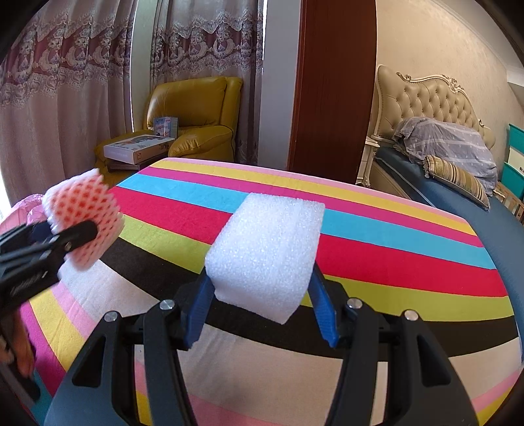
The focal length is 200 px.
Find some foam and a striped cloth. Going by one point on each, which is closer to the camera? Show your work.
Foam: at (261, 259), depth ≈ 9.8 cm
Striped cloth: at (399, 255), depth ≈ 21.2 cm
Compare the depths: 9.8 < 21.2
Answer: foam
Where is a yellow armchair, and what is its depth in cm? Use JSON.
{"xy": [206, 105], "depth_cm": 129.2}
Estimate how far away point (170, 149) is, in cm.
92.7
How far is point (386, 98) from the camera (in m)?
1.305
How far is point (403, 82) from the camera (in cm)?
118.2
